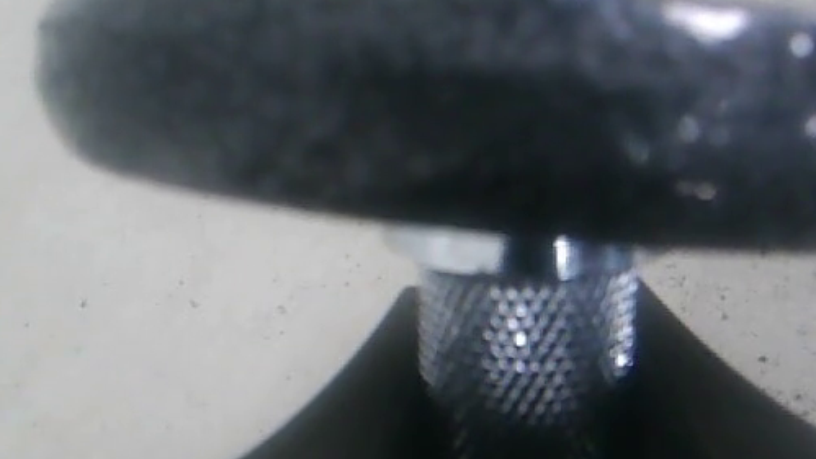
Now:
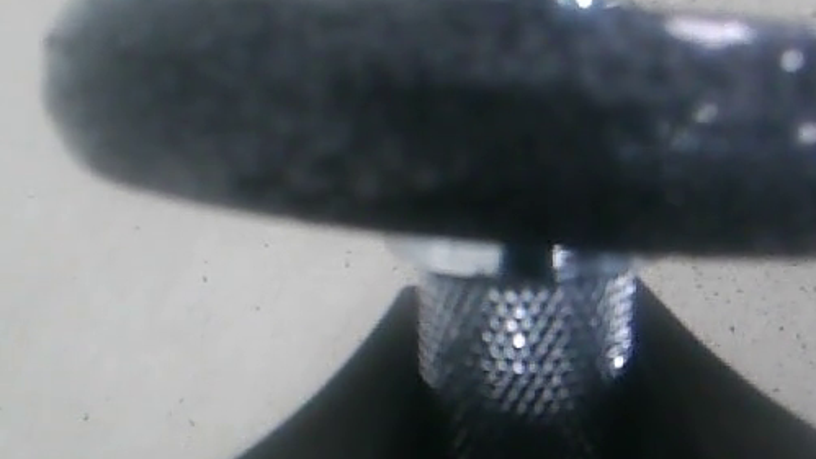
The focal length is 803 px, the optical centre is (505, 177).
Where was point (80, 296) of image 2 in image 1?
[71, 181]
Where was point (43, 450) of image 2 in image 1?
[41, 337]
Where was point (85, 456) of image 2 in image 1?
[85, 342]
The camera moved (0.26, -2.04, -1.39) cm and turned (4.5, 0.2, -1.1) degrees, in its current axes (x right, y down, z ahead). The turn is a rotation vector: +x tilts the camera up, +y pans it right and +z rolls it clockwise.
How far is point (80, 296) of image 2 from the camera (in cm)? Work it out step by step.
Match in image 1: (71, 181)
Lens distortion: small
With the camera's turn undone = (71, 181) rotated by (-4.5, -0.2, 1.1) degrees = (65, 236)
Parallax in y = 236 - 296 = -60 px
Pixels from centre = 236 - 177 = 59 px
Depth = (focal length × move down - pixels from centre × move ahead) / parallax = (803 × (-2.04) - 59 × (-1.39)) / (-60) = (-1638.12 - (-82.01)) / (-60) = -1556.11 / (-60) = 25.9 cm
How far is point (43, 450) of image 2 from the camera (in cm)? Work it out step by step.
Match in image 1: (41, 337)
Lens distortion: small
With the camera's turn undone = (41, 337) rotated by (-4.5, -0.2, 1.1) degrees = (25, 395)
Parallax in y = 395 - 450 = -55 px
Pixels from centre = 395 - 177 = 218 px
Depth = (focal length × move down - pixels from centre × move ahead) / parallax = (803 × (-2.04) - 218 × (-1.39)) / (-55) = (-1638.12 - (-303.02)) / (-55) = -1335.1 / (-55) = 24.3 cm
